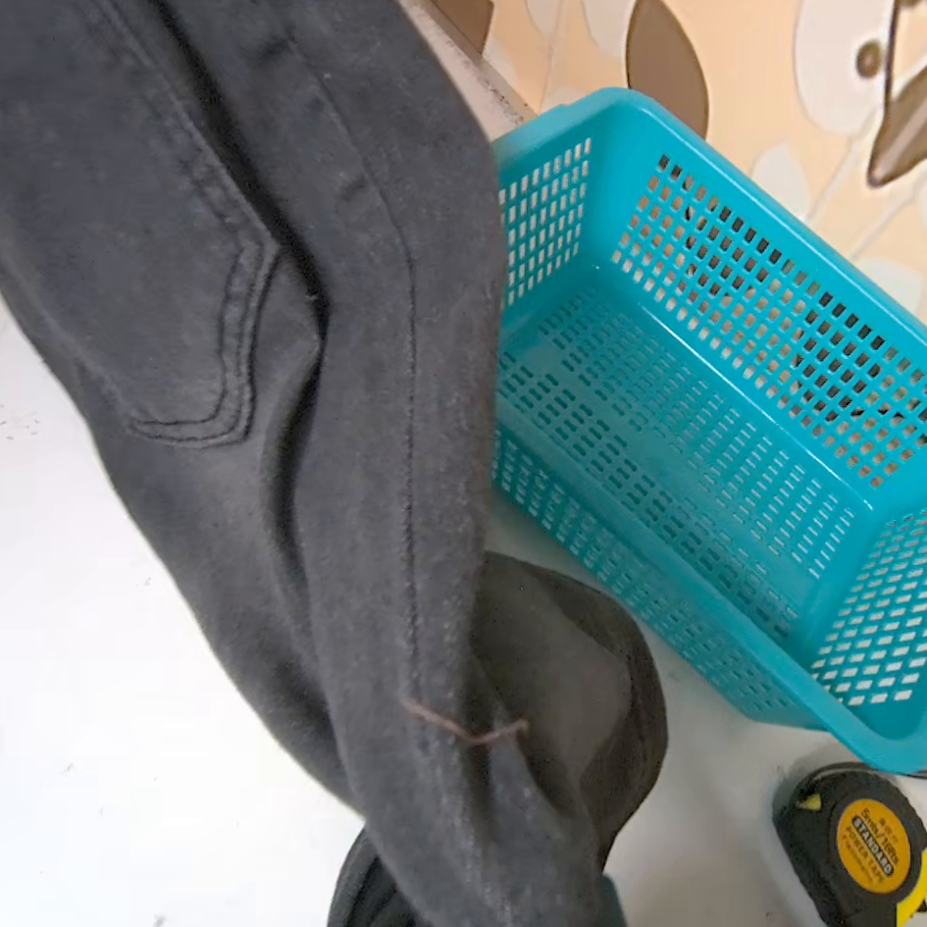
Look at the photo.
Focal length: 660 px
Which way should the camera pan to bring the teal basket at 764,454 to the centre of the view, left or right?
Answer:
Right.
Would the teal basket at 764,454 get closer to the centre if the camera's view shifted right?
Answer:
Yes.
